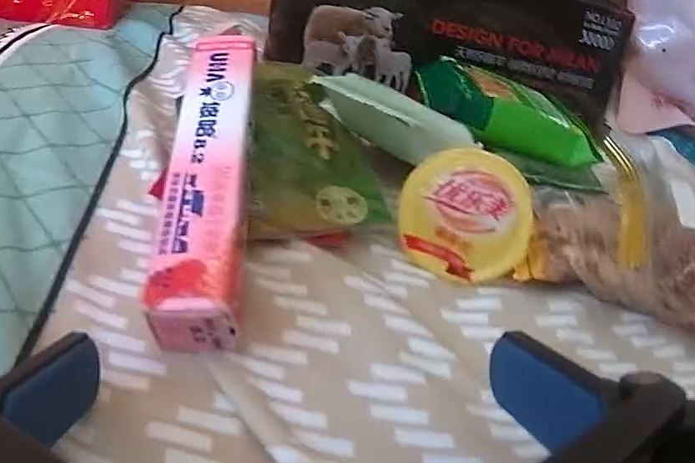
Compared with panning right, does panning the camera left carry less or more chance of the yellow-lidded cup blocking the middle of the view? less
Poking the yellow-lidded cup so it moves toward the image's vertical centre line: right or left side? right
